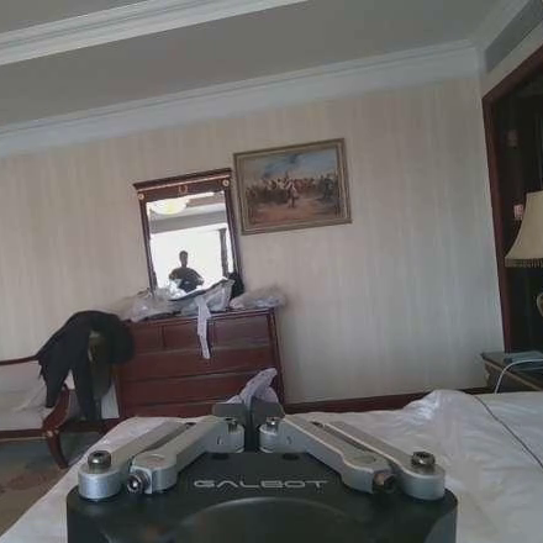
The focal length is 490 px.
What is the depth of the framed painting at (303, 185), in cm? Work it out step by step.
Physical size: about 80.5 cm
Opposite edges: (237, 193), (346, 180)
Size in pixels = sqrt((346 - 237)^2 + (193 - 180)^2) = 110 px
Depth = focal length * physical size / size in pixels = 490 * 80.5 / 110 = 358.6 cm
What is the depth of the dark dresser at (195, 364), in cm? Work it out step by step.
Physical size: about 114.5 cm
Opposite edges: (116, 373), (280, 356)
Size in pixels = sqrt((280 - 116)^2 + (373 - 356)^2) = 165 px
Depth = focal length * physical size / size in pixels = 490 * 114.5 / 165 = 340.0 cm
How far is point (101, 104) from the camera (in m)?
3.651
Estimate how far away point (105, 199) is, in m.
3.821
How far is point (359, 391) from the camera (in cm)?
363.7
